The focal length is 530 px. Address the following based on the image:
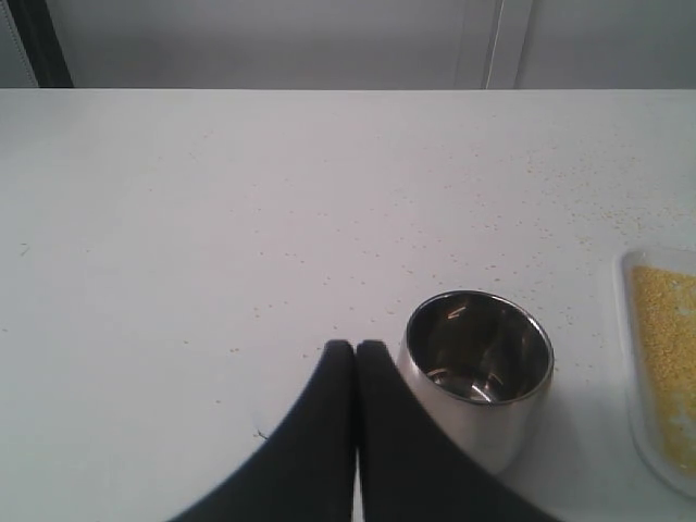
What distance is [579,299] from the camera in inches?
14.57

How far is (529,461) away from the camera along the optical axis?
0.28 metres

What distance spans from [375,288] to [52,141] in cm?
37.7

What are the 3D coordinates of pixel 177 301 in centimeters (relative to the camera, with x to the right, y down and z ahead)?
(-11.3, 4.4, 36.2)

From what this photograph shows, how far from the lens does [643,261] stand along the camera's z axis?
1.293 ft

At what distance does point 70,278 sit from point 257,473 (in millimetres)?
359

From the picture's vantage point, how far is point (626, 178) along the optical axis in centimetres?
49.8

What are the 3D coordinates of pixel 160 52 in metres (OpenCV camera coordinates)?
(-0.322, -0.320, 0.936)

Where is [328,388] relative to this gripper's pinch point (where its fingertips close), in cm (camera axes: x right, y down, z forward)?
(-0.5, -0.6, -2.7)

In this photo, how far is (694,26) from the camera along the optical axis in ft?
3.11

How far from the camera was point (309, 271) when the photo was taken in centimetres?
38.9

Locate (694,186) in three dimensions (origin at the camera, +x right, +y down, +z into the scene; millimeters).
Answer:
(315, -46, 490)

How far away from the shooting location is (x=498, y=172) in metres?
0.51

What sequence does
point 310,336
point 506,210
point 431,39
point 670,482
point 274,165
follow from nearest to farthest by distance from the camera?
point 670,482, point 310,336, point 506,210, point 274,165, point 431,39

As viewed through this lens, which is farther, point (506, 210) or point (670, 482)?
point (506, 210)

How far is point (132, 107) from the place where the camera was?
0.61m

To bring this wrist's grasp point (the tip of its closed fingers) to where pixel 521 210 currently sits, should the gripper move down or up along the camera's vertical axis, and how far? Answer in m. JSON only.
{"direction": "up", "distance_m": 0.054}

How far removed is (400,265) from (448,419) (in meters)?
0.17

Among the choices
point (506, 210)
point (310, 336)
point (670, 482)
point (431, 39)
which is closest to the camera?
point (670, 482)

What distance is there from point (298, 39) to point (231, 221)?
0.59 metres

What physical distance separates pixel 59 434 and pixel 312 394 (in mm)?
252

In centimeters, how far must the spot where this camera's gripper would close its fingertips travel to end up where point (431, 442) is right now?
4.4

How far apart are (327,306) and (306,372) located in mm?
56

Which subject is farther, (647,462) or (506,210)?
(506,210)

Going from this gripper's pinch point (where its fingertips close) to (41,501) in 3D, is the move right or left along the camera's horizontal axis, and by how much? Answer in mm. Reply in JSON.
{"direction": "left", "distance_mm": 145}

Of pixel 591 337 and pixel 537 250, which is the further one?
pixel 537 250

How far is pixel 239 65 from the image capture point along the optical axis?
0.96 meters
